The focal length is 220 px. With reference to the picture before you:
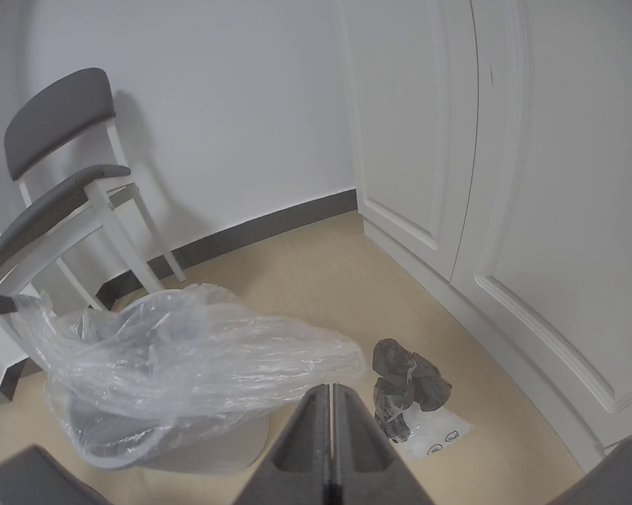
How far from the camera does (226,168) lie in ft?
2.290

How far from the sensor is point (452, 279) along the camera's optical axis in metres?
0.365

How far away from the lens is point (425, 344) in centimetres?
36.9

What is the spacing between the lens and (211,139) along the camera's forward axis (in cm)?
63.7

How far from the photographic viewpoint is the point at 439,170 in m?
0.320

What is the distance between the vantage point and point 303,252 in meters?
0.726

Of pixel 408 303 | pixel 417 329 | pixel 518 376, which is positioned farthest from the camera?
pixel 408 303

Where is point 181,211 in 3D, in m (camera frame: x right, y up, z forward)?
(-0.479, 0.155, 0.707)

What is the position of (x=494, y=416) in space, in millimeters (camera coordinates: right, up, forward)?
(289, -258, 219)

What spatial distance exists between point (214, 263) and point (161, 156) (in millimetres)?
419

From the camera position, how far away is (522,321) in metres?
0.219

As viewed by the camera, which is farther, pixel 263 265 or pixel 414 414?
pixel 263 265

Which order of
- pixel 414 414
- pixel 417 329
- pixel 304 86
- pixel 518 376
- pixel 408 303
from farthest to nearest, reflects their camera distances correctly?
1. pixel 304 86
2. pixel 408 303
3. pixel 417 329
4. pixel 518 376
5. pixel 414 414

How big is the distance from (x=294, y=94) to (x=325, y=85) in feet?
0.384

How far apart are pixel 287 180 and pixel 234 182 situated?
0.189 metres

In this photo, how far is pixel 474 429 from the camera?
0.217 m

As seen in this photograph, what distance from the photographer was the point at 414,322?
41.8 cm

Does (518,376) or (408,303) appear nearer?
(518,376)

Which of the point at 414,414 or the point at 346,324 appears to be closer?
the point at 414,414

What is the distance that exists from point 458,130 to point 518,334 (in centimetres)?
31.2

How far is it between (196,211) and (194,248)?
14.3 centimetres

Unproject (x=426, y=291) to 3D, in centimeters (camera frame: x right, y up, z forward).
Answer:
(26.9, -9.1, 48.1)

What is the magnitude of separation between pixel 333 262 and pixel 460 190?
0.418 meters
